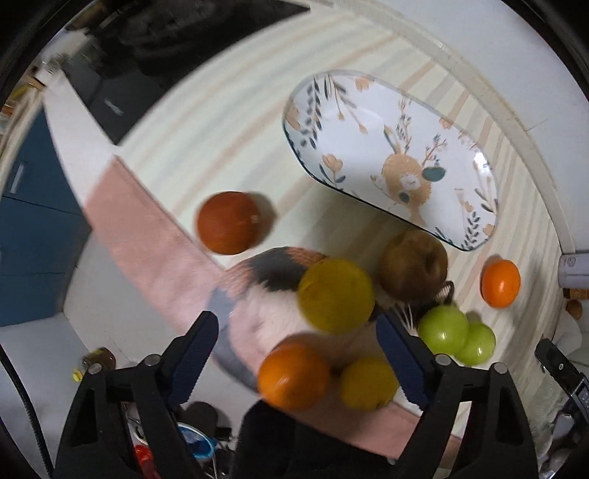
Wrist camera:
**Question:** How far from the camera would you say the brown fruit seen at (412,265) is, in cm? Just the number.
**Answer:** 16.1

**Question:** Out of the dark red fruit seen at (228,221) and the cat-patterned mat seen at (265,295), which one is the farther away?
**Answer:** cat-patterned mat

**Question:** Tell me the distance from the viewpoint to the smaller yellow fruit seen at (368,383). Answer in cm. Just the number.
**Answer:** 16.2

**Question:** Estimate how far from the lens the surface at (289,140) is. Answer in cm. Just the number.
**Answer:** 18.4

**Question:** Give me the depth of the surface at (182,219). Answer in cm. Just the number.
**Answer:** 20.5

